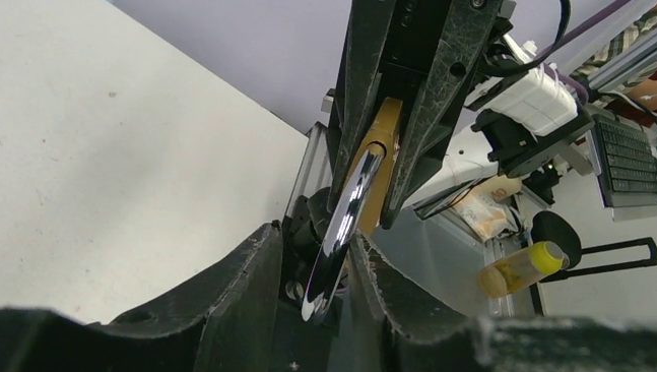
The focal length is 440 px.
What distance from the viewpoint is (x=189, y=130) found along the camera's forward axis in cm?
70.0

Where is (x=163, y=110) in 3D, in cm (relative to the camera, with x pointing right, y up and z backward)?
(-25.9, 11.9, -69.1)

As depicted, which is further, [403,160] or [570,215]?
[570,215]

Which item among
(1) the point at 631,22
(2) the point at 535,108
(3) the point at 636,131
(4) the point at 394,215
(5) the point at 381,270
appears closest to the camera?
(5) the point at 381,270

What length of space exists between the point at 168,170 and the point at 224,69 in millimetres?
298

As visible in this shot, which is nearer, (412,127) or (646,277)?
(412,127)

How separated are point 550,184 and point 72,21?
4.708ft

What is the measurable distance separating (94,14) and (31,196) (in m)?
0.358

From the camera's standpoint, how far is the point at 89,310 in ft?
1.564

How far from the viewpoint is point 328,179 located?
836 mm

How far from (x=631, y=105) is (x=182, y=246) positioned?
716mm

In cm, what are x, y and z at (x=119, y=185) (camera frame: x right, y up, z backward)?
(-27.6, 0.1, -57.7)

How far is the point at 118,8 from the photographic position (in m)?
0.793

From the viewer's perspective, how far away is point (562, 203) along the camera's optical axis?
2.617 metres

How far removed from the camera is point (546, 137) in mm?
525

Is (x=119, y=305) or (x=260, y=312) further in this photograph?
(x=119, y=305)

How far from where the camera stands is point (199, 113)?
2.401 ft

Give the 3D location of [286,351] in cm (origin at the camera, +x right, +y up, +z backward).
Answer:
(-5.5, -22.0, -58.7)

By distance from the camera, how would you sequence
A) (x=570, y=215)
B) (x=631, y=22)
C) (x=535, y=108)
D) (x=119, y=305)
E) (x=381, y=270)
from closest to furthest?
(x=381, y=270) < (x=535, y=108) < (x=119, y=305) < (x=631, y=22) < (x=570, y=215)

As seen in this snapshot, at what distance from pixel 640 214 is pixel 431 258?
37.4 centimetres

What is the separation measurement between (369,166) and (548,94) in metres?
0.362

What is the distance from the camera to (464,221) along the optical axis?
3.464ft

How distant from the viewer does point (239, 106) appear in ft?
2.628
